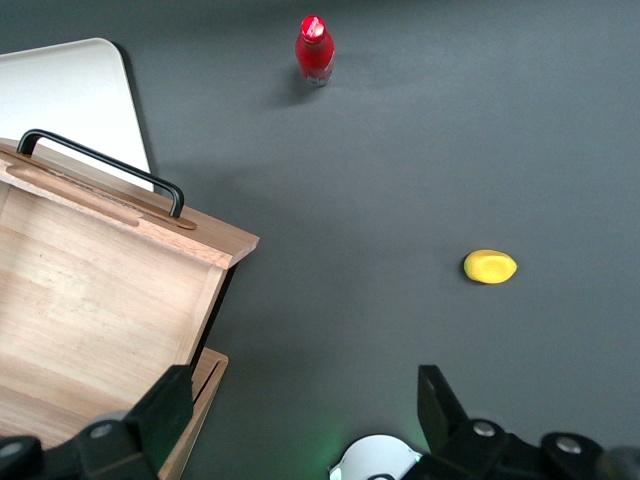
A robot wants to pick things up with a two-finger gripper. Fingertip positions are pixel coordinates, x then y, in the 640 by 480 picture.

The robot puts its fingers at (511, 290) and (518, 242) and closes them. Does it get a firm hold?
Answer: No

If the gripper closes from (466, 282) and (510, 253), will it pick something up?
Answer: Yes

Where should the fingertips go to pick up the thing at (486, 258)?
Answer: [[472, 286], [499, 242]]

